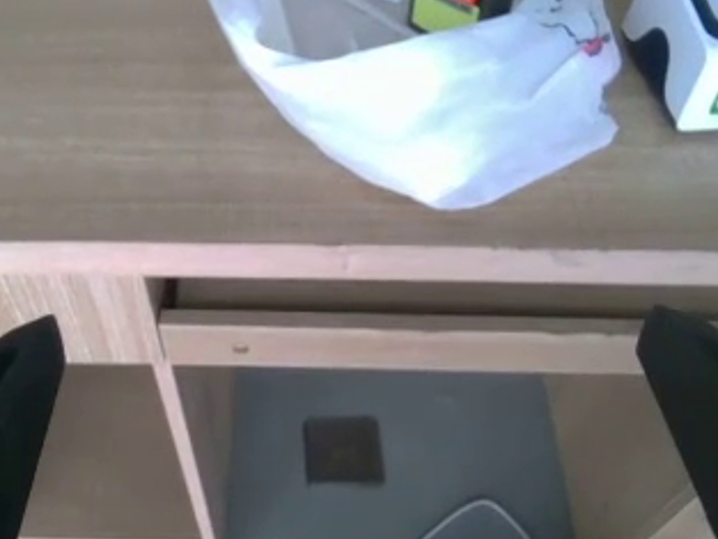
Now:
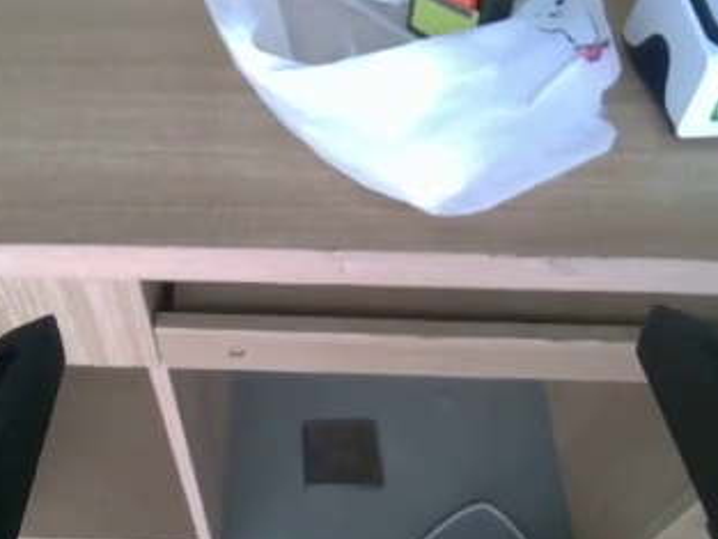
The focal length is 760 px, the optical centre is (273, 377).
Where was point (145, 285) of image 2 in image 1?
[149, 282]
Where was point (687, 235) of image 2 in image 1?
[687, 227]
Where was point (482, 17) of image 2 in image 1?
[482, 12]
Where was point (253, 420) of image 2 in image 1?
[254, 419]
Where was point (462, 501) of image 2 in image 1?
[463, 497]
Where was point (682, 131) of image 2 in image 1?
[682, 124]
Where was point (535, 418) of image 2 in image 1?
[535, 414]
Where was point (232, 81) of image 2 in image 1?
[236, 78]
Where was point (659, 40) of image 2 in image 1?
[658, 34]
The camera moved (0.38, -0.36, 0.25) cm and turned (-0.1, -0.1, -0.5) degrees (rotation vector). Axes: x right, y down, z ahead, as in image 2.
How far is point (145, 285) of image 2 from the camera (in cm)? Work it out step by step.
Same point in image 1: (149, 282)
Lens distortion: small
Without the rotation = (149, 282) rotated by (0.1, 0.1, 0.5) degrees = (151, 280)
Parallax in x = 151 - 145 = 6 px, too small to triangulate
Depth by eye: about 48.3 cm
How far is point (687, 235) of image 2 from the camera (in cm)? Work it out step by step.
Same point in image 1: (687, 227)
Lens distortion: small
Without the rotation = (687, 227) rotated by (0.1, 0.1, 0.5) degrees = (690, 229)
Parallax in y = 229 - 235 = -6 px, too small to triangulate
Depth by eye: about 42.9 cm
